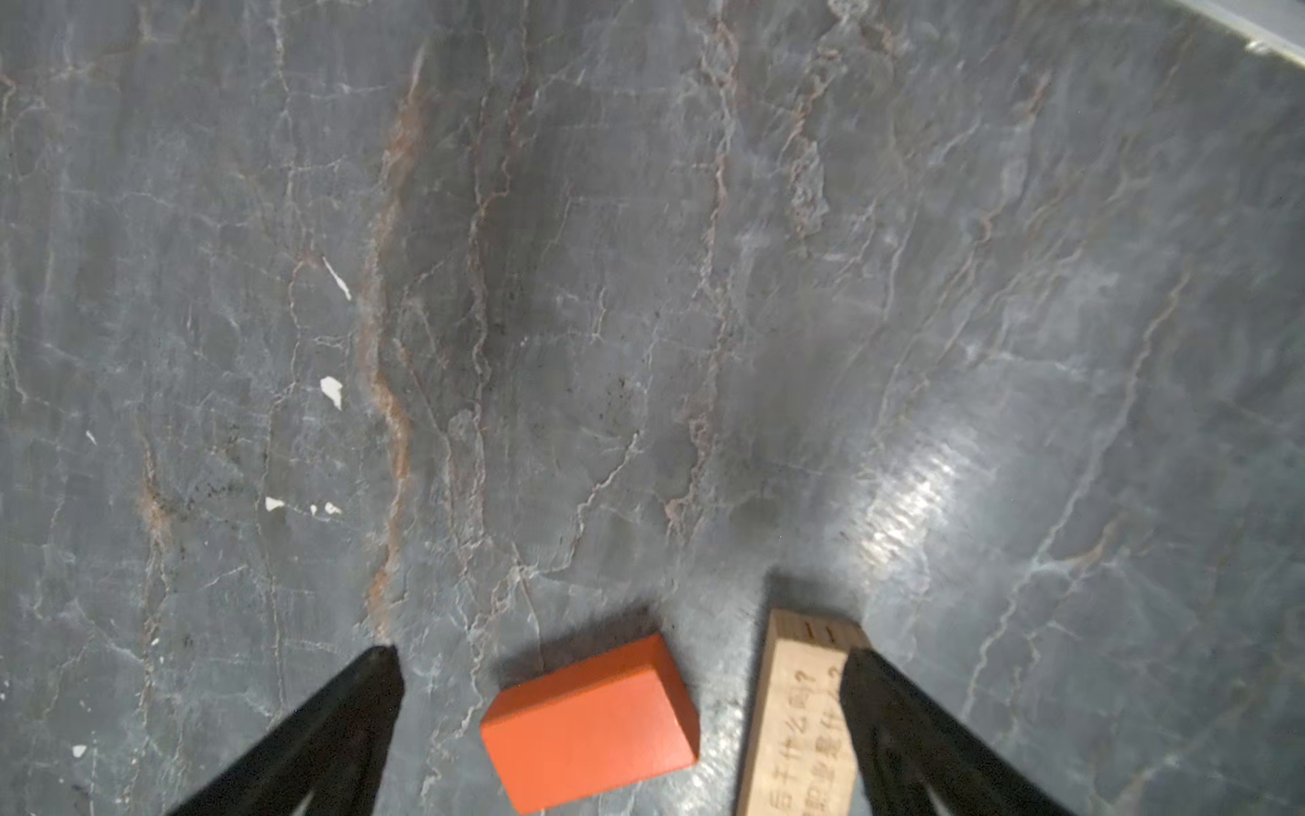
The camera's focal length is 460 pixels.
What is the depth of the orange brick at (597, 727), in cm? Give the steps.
Real size: about 6.3 cm
Edge pixels: (494, 766), (687, 694)
Size in the image = sqrt((687 - 494)^2 + (766 - 694)^2) = 206 px
Depth = focal length * real size / size in the image = 460 * 6.3 / 206 = 14.1 cm
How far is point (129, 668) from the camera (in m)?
0.19
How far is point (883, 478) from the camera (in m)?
0.12
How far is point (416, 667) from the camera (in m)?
0.16
